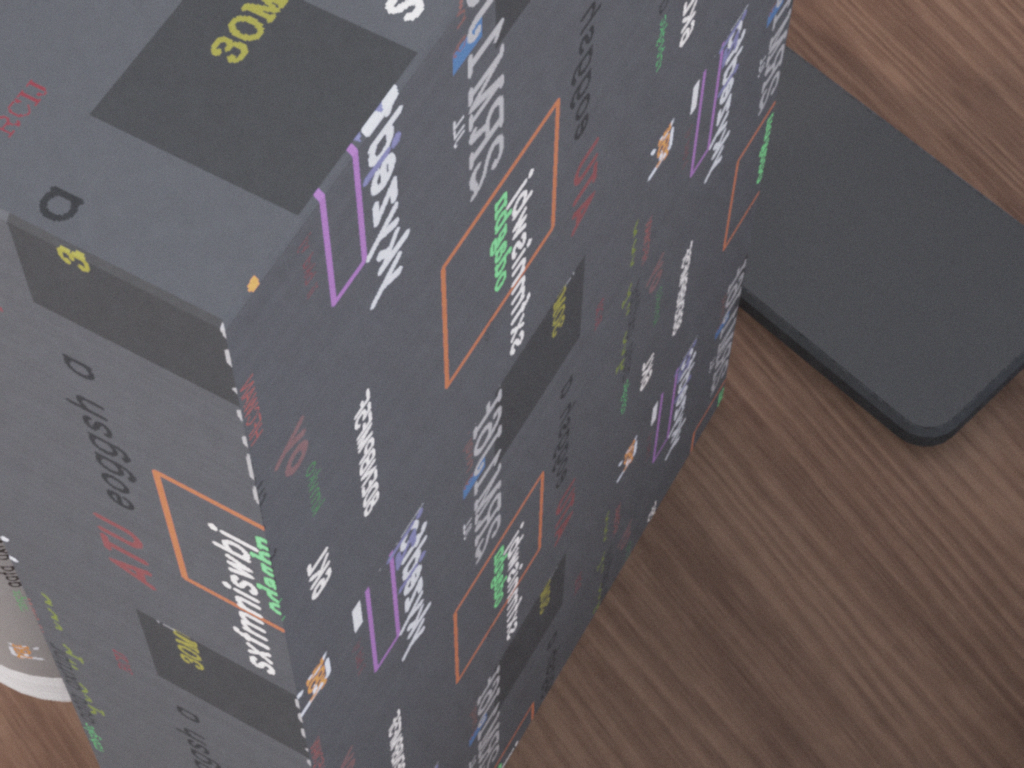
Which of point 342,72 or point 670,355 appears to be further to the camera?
point 670,355

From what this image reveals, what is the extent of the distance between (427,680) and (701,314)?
0.127 m

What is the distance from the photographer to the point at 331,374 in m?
0.294

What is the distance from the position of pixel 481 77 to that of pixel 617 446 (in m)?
0.204

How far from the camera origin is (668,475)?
567mm

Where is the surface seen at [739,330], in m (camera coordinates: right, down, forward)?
(0.061, -0.014, 0.602)

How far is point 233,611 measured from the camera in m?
0.331

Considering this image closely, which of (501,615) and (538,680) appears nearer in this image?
(501,615)

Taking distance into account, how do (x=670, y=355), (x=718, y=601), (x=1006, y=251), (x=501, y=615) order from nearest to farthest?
(x=501, y=615) < (x=670, y=355) < (x=718, y=601) < (x=1006, y=251)

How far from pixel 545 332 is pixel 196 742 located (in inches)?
3.77

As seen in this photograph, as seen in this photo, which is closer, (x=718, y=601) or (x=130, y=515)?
(x=130, y=515)

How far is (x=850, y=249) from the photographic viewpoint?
60.5 cm

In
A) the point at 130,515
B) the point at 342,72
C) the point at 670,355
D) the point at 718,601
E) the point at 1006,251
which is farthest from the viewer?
the point at 1006,251

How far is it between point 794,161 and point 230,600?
0.329 metres

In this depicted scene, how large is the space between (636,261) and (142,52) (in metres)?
0.170

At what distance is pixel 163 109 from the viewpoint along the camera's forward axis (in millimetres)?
268

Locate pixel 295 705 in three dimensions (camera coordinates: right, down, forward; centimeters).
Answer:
(-3.4, 5.0, 35.2)

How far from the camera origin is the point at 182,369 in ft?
0.880

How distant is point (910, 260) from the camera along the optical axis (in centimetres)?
60.4

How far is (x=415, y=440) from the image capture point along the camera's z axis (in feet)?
1.127

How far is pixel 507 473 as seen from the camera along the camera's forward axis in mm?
408

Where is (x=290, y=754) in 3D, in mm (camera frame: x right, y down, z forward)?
(-37, 62, 375)

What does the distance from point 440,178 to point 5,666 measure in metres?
0.278
